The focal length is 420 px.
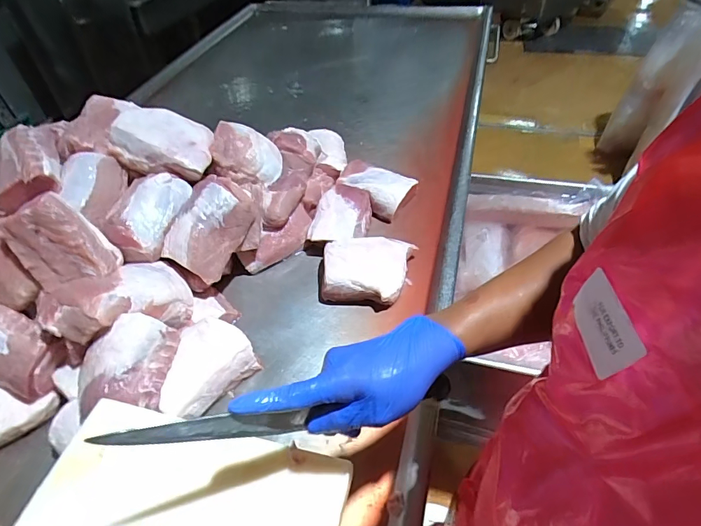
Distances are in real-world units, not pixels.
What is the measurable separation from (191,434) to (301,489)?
0.14 m

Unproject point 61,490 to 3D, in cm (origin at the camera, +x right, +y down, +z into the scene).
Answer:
(-29.1, 23.0, 41.9)

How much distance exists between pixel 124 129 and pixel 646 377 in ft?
2.62

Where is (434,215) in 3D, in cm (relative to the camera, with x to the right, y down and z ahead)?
(19.1, -10.9, 94.2)

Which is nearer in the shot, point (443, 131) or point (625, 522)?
point (625, 522)

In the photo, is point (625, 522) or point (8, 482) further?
point (8, 482)

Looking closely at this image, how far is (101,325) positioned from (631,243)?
62.6 cm

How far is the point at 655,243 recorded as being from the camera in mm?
190

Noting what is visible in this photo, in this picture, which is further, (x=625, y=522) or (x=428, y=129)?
(x=428, y=129)

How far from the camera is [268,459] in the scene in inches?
16.46

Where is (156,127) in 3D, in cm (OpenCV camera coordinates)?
(-34.1, -23.8, 72.9)

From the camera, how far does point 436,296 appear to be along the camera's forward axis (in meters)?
0.75

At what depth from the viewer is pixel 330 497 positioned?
15.48 inches

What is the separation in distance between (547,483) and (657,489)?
2.90 inches

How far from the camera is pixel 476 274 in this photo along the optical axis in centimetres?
105.1

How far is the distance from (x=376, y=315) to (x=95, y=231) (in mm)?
484

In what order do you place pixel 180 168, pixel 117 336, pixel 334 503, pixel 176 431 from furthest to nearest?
1. pixel 180 168
2. pixel 117 336
3. pixel 334 503
4. pixel 176 431

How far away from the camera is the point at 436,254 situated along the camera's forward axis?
0.87 meters

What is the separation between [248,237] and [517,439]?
23.50 inches

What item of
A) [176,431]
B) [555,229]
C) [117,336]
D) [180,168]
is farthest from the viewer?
[555,229]

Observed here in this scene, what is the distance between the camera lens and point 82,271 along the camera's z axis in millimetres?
625

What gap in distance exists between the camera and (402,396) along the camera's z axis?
0.34 m

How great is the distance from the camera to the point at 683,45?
1.78 metres
